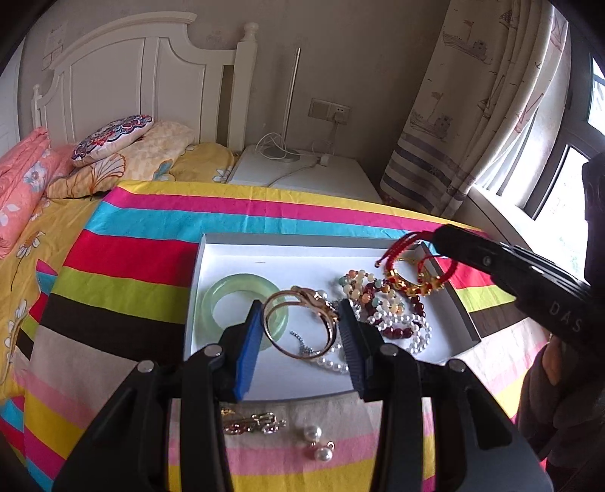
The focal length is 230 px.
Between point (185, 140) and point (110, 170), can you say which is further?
point (185, 140)

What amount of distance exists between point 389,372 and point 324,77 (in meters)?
1.032

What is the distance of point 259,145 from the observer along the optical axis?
0.940 metres

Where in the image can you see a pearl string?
[412,337]

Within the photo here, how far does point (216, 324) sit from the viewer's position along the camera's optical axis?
0.173m

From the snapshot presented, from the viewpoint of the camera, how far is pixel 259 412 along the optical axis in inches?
5.78

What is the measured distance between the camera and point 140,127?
2.024 feet

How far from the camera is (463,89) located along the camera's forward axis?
0.496 meters

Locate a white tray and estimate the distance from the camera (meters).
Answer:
(234, 257), 0.251 meters

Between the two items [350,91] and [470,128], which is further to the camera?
[350,91]

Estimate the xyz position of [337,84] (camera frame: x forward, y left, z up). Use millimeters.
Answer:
(792, -149, 689)

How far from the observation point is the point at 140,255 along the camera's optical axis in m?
0.231

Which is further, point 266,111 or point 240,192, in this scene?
point 266,111

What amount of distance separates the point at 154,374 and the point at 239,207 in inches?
11.59

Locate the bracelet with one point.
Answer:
(415, 265)

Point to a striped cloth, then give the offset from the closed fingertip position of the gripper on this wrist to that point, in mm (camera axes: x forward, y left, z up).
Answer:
(124, 265), offset (85, 207, 17)

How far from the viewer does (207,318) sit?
0.581ft

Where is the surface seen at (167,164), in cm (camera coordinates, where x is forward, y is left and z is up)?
(66.8, 46.1, 29.4)

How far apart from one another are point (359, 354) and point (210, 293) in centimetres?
15.4

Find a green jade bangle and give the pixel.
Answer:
[231, 299]

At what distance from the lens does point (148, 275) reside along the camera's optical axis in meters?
0.215

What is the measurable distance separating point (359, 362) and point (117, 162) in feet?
2.718
